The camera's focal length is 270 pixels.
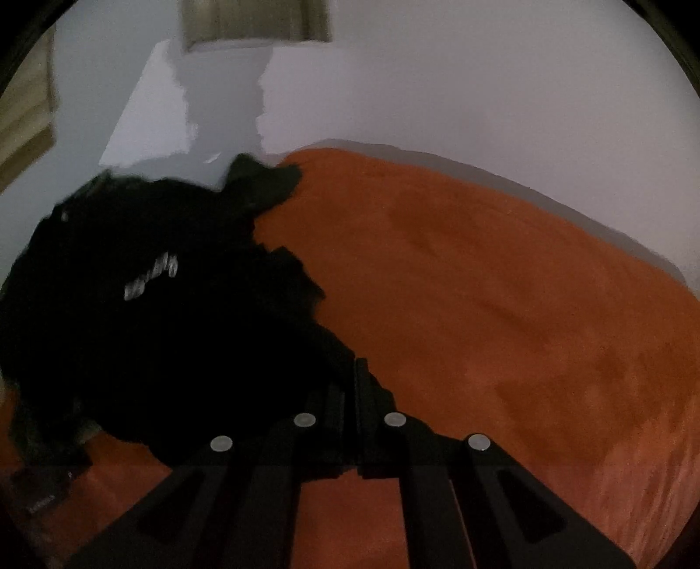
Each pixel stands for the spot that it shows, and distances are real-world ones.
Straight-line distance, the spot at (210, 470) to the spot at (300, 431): 3 cm.
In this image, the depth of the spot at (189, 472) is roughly 5 cm.
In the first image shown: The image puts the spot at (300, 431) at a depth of 8 cm.
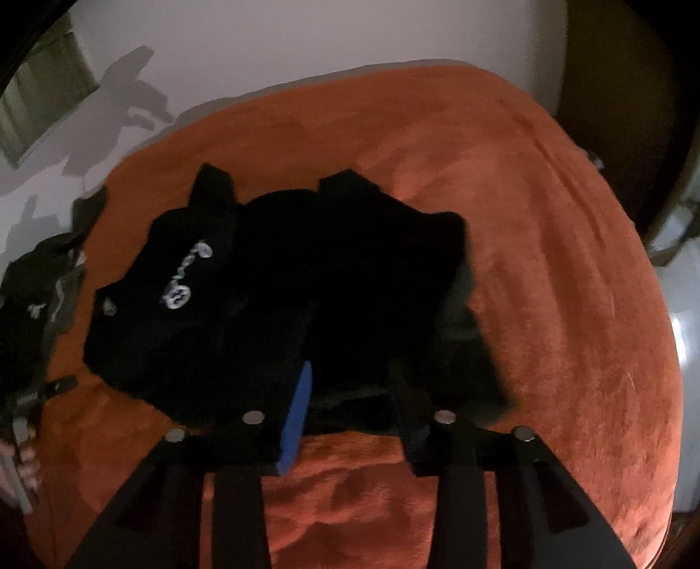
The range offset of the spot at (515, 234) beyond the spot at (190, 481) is 18 cm.
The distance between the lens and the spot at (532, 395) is 17 cm.
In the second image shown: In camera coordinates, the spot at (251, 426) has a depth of 7 cm.
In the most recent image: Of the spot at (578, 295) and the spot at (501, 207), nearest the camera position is the spot at (578, 295).
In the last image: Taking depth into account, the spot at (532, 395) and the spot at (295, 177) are 37 cm apart.
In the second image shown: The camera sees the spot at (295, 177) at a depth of 34 cm.
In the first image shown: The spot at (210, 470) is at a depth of 5 cm.
